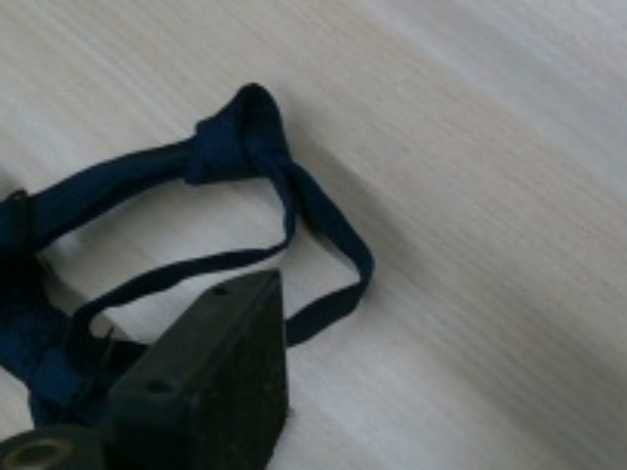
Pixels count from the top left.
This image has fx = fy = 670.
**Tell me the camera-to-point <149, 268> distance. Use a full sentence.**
Point <149, 268> appears at a camera distance of 17.7cm.

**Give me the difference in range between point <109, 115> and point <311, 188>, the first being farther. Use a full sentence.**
The camera's distance to point <109, 115> is greater than its distance to point <311, 188> by 2.8cm.

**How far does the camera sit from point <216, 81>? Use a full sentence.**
Point <216, 81> sits 17.6cm from the camera.

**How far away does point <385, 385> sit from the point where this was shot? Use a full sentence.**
From where the picture was taken, point <385, 385> is about 15.3cm away.

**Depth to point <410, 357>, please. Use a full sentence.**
The estimated depth of point <410, 357> from the camera is 15.2cm.

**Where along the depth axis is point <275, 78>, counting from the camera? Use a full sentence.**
The depth of point <275, 78> is 17.1cm.

